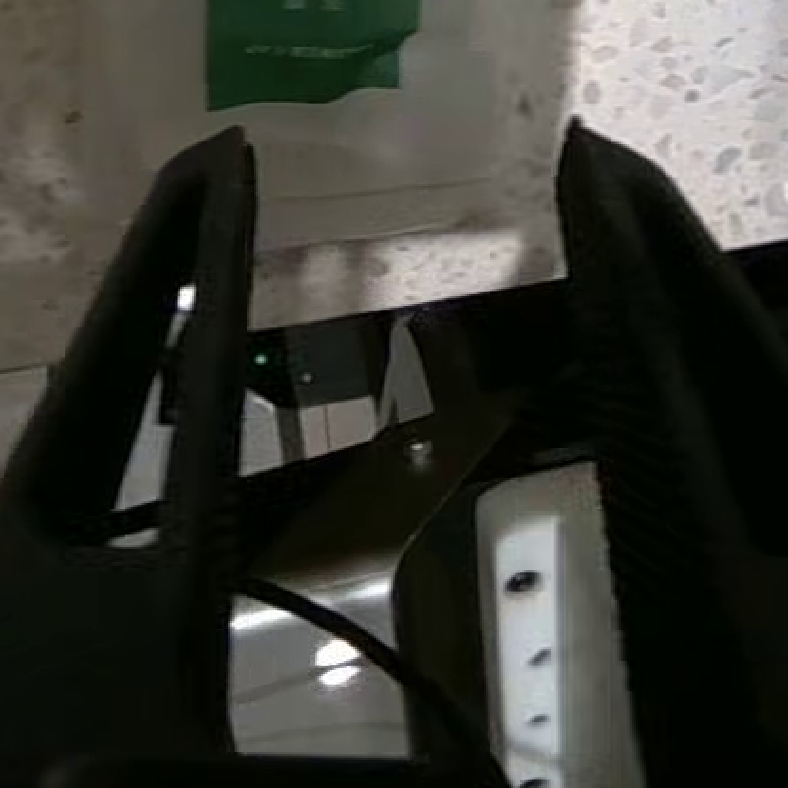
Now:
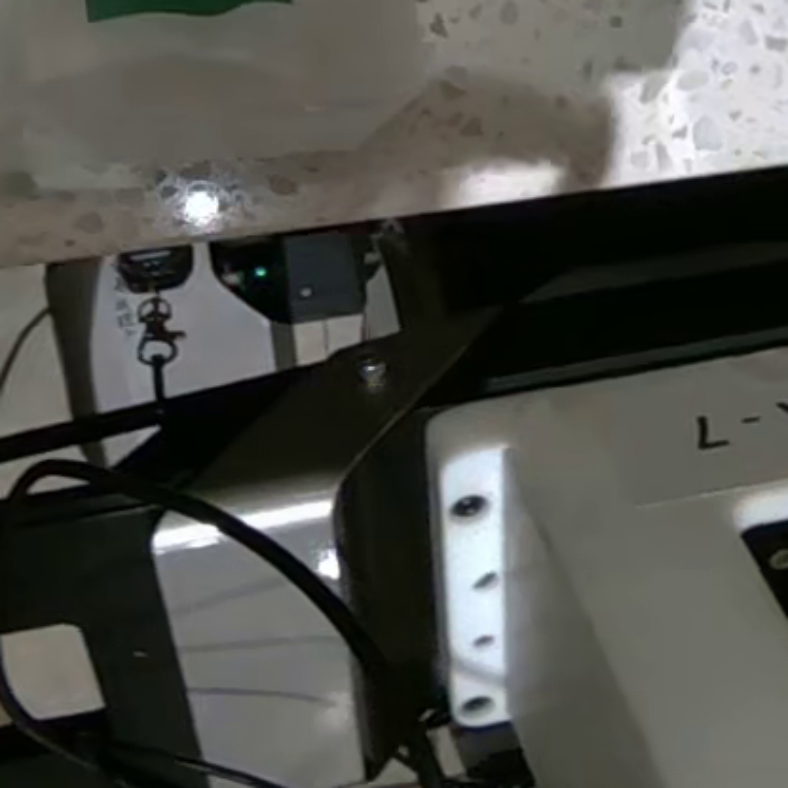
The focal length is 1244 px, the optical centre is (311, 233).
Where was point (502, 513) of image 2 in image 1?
[556, 587]
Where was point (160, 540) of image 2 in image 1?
[237, 623]
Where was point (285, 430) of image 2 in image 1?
[338, 512]
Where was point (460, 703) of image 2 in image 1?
[517, 786]
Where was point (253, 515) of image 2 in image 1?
[319, 597]
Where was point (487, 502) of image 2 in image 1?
[540, 576]
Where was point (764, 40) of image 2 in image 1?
out of view
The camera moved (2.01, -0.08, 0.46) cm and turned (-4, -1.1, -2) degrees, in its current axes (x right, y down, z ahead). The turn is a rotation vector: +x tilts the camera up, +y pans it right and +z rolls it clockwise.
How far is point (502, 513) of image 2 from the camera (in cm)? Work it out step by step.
In image 1: (556, 587)
Lens distortion: small
With the camera's turn undone = (556, 587) rotated by (4, 1.1, 2) degrees = (566, 505)
Shift in x = 566 − 502 = 64 px
Pixels from centre = 566 − 311 = 255 px
Depth = (focal length × move right − pixels from centre × move ahead) / shift = (1244 × 2.01 − 255 × 0.46) / 64 = (2500.44 − 117.3) / 64 = 2383.14 / 64 = 37.2 cm
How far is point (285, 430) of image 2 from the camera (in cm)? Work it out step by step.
In image 1: (338, 512)
Lens distortion: small
With the camera's turn undone = (338, 512) rotated by (4, 1.1, 2) degrees = (353, 423)
Shift in x = 353 − 285 = 68 px
Pixels from centre = 353 − 311 = 42 px
Depth = (focal length × move right − pixels from centre × move ahead) / shift = (1244 × 2.01 − 42 × 0.46) / 68 = (2500.44 − 19.32) / 68 = 2481.12 / 68 = 36.5 cm
